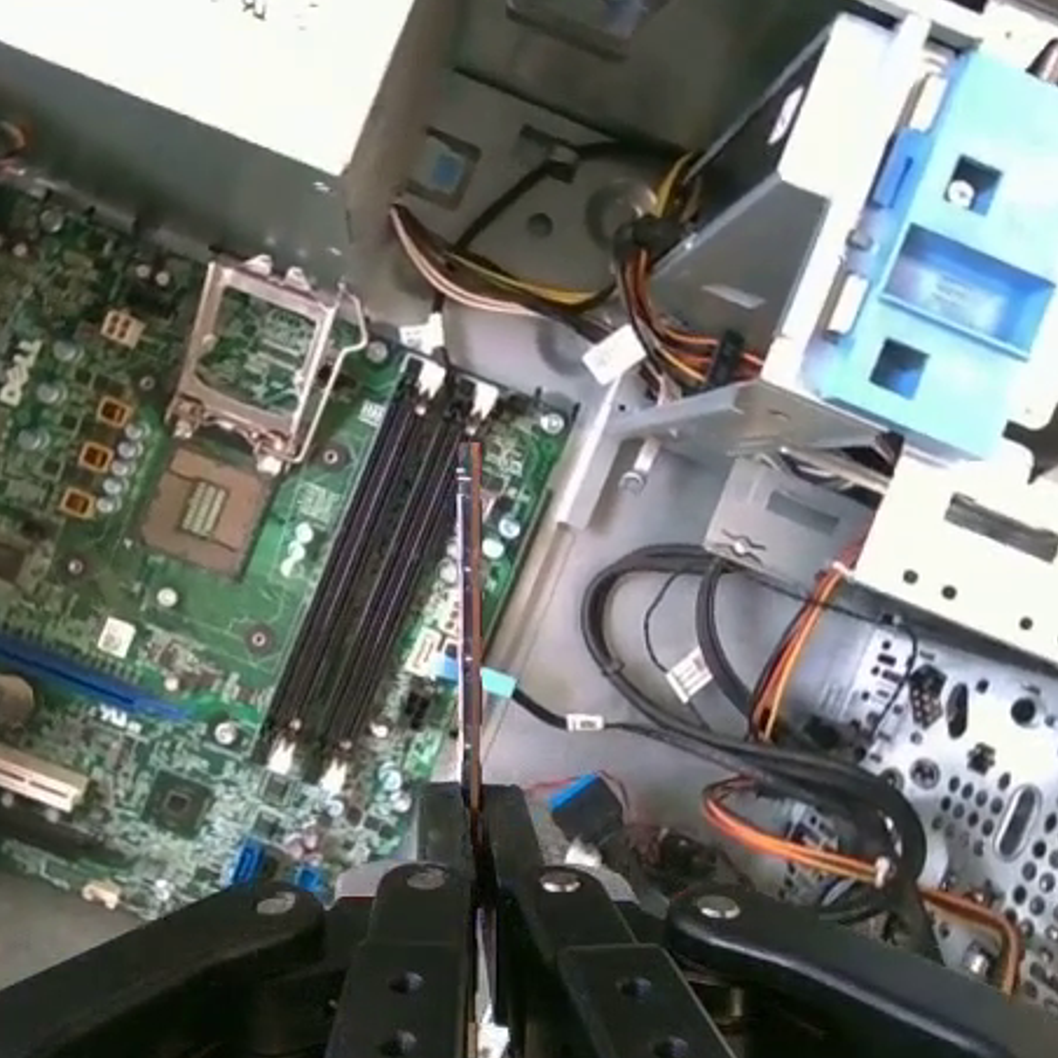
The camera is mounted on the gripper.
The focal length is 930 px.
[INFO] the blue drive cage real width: 45 mm
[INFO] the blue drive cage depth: 205 mm
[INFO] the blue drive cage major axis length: 83 mm
